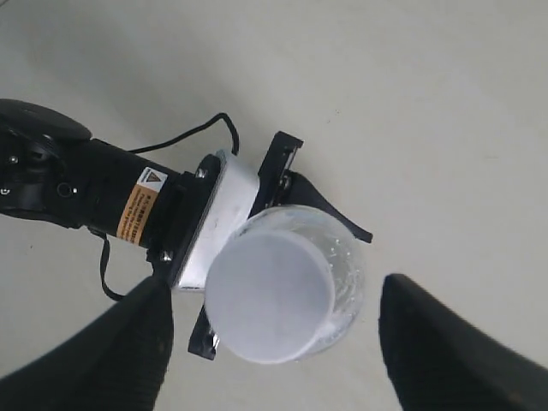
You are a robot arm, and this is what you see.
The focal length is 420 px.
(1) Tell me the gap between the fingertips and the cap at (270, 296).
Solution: 0.007 meters
